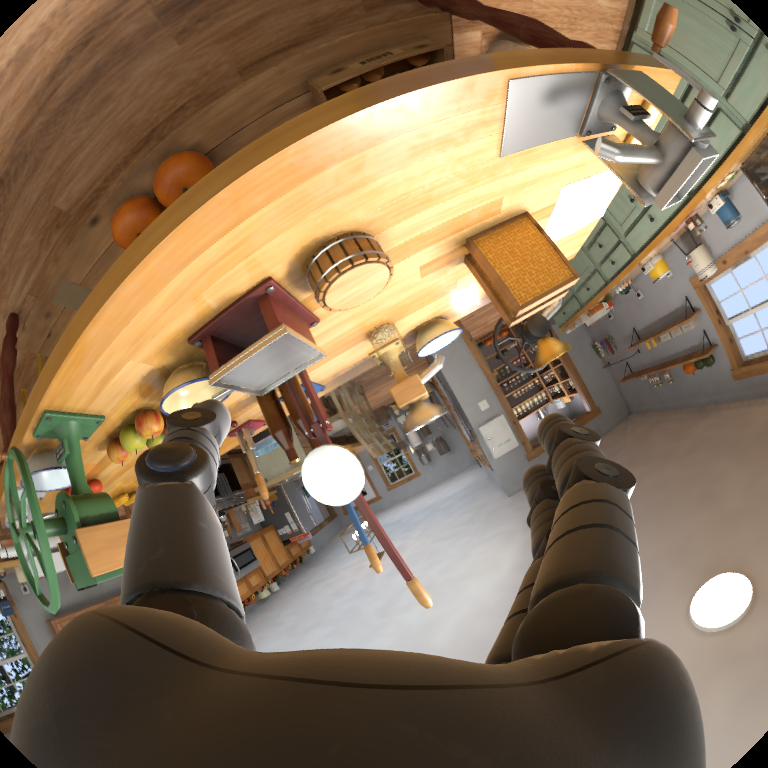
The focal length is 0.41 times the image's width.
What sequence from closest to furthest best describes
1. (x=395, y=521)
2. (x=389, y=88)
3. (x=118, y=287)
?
(x=389, y=88) → (x=118, y=287) → (x=395, y=521)

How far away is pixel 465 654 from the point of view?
128.2cm

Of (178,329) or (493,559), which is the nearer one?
(178,329)

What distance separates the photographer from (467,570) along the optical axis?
2393 mm

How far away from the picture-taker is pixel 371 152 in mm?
296

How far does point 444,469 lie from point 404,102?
8.227 m

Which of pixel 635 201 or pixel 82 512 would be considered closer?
pixel 82 512

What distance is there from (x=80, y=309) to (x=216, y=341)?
23.7 centimetres

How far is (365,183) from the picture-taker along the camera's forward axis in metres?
0.341

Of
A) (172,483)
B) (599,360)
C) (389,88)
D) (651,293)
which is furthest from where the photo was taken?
(599,360)

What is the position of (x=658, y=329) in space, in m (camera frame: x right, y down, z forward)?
(2.900, -0.576, 2.361)

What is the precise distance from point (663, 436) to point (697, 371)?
758mm

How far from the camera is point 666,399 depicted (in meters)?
2.628

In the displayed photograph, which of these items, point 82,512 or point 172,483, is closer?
point 172,483

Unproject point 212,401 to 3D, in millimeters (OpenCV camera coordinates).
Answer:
(-88, 9, 143)

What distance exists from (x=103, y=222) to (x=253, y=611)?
489.9 cm

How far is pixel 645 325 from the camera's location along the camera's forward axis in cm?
254.9

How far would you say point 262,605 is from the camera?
3626mm

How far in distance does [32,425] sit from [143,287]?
1.370ft

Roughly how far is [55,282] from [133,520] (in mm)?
1283

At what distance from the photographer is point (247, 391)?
0.529 meters

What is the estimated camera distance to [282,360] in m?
0.508

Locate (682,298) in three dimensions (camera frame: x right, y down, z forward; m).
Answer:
(2.728, -0.781, 1.841)
